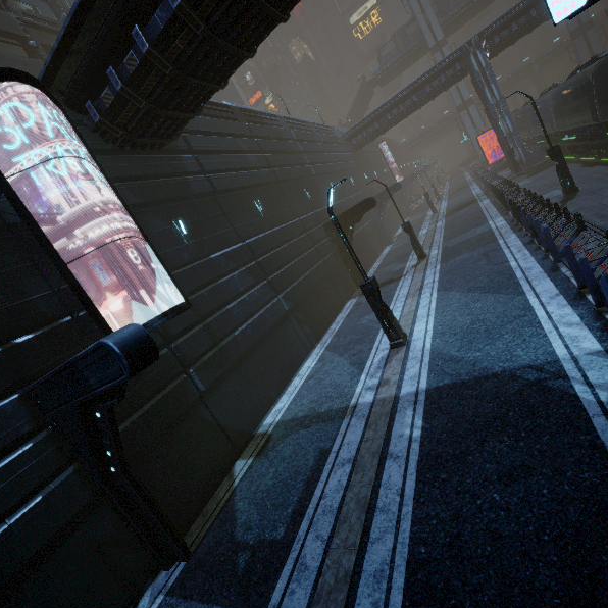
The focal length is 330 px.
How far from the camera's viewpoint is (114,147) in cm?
1037

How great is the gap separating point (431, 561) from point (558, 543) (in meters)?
1.59

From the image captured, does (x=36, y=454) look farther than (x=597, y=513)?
Yes

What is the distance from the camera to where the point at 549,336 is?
24.9 feet

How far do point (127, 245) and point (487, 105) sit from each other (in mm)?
33406

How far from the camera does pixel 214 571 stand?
254 inches

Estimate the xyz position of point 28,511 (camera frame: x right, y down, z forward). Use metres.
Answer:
(-5.04, 3.79, 5.91)

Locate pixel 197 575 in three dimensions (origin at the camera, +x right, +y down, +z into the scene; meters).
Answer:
(-2.16, 5.49, 6.59)

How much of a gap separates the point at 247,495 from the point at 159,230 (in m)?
8.49

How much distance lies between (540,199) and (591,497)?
13492 millimetres

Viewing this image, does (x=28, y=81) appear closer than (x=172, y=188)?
Yes

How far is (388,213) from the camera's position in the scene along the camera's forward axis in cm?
3806

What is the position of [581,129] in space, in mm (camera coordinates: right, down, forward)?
(16553, -10433, 19655)

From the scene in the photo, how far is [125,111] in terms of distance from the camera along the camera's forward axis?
933 cm

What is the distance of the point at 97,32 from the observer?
823cm

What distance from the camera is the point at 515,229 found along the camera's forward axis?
15980 mm

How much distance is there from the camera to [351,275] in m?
22.1

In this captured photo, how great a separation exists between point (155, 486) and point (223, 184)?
38.4ft

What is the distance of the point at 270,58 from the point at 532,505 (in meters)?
91.1

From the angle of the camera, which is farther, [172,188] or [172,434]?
[172,188]

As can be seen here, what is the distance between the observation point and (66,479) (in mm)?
6502

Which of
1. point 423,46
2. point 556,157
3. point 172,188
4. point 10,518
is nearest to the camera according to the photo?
point 10,518

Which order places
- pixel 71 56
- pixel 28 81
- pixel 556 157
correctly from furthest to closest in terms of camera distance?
pixel 556 157, pixel 71 56, pixel 28 81
